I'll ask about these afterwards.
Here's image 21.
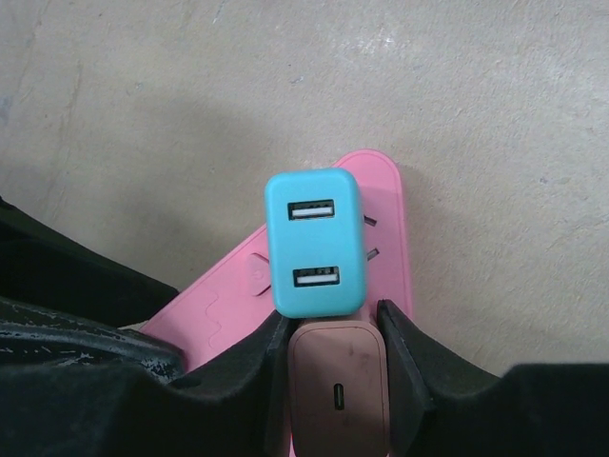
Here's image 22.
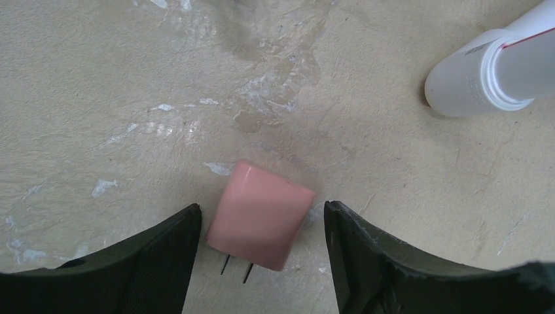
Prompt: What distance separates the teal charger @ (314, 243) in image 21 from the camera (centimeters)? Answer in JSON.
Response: {"value_cm": 11.0}

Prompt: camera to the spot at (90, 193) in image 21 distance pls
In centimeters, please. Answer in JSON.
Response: {"value_cm": 24.1}

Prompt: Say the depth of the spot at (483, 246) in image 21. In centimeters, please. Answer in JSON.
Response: {"value_cm": 16.7}

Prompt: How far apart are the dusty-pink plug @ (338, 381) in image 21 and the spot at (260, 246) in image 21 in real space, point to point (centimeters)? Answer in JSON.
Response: {"value_cm": 6.5}

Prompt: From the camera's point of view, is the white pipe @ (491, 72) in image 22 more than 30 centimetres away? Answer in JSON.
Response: {"value": false}

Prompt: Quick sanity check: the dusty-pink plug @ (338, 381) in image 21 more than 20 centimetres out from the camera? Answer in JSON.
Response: {"value": false}

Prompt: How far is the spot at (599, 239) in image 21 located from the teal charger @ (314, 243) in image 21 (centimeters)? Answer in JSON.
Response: {"value_cm": 12.0}

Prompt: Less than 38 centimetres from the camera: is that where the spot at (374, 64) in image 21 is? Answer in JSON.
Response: {"value": true}

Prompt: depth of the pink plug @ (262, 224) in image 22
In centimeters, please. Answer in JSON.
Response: {"value_cm": 13.1}

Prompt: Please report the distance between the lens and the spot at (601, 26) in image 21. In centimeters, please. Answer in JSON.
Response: {"value_cm": 14.9}

